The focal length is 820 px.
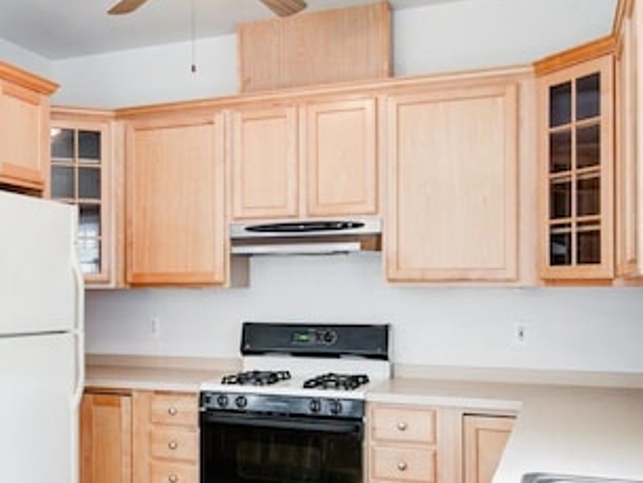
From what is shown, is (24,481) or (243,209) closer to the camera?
(24,481)

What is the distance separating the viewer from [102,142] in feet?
13.4

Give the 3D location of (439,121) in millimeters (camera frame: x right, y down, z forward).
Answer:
(491, -511, 3724)

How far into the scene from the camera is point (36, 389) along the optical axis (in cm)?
307

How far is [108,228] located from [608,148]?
225 centimetres

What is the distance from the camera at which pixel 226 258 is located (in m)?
3.92

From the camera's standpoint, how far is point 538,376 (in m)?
3.87

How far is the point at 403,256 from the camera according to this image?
3.73 meters

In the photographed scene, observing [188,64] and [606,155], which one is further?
[188,64]

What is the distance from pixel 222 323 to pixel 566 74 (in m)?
1.99

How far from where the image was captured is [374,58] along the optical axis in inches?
156

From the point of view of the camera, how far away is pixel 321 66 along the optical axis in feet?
13.2

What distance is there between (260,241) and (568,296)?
1390 millimetres

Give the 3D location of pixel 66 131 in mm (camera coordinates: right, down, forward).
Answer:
(-1277, -553, 4024)

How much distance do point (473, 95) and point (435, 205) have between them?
0.48 metres

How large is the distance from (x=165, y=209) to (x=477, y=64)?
63.1 inches

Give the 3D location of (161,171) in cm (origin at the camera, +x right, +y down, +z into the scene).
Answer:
(-79, -34, 403)

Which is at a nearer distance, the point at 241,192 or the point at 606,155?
the point at 606,155

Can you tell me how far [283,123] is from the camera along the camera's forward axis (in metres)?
3.89

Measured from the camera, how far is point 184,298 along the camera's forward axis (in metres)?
4.35

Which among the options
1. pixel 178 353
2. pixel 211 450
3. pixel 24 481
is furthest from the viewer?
pixel 178 353

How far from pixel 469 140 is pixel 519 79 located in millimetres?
311

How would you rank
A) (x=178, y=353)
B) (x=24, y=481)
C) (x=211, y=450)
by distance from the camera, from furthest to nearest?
(x=178, y=353) > (x=211, y=450) > (x=24, y=481)
